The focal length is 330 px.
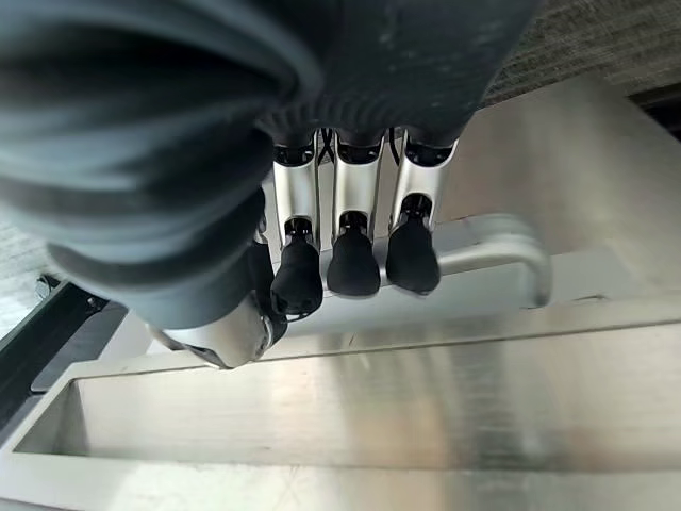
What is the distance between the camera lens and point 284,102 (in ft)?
0.198

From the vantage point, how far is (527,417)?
14.1 cm

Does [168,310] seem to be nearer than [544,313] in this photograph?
Yes

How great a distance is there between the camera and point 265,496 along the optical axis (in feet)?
0.461

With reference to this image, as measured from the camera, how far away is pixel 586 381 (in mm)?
130

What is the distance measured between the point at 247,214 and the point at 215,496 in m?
0.139

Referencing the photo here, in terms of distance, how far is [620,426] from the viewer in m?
0.127

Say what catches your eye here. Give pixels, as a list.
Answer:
- silver handle (494, 243)

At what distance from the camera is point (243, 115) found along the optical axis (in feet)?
0.167

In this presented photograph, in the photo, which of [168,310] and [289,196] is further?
[289,196]

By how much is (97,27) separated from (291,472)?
157 mm

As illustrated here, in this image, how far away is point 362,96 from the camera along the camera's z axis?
7.3 centimetres

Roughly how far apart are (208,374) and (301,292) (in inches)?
4.58

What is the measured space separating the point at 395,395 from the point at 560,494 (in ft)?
0.226

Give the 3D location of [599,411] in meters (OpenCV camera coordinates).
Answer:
(0.107, 0.053, 0.130)

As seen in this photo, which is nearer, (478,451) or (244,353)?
(244,353)

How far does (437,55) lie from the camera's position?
0.061m

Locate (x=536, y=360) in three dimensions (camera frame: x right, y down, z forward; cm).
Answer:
(8.6, 3.5, 13.7)
